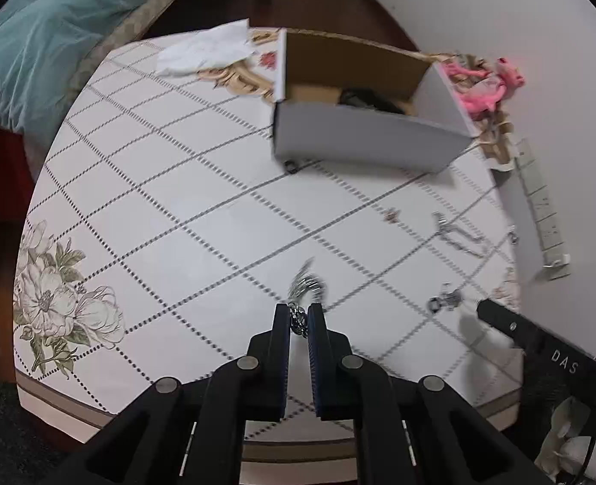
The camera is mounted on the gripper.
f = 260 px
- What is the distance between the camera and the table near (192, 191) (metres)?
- Looks like 0.211 metres.
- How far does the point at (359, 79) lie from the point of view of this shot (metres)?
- About 0.261 metres from the camera.
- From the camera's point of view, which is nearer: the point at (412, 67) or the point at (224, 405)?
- That would be the point at (224, 405).
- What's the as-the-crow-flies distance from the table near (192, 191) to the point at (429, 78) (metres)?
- It comes to 0.285 metres.
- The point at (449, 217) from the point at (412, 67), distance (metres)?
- My estimate is 0.179 metres.
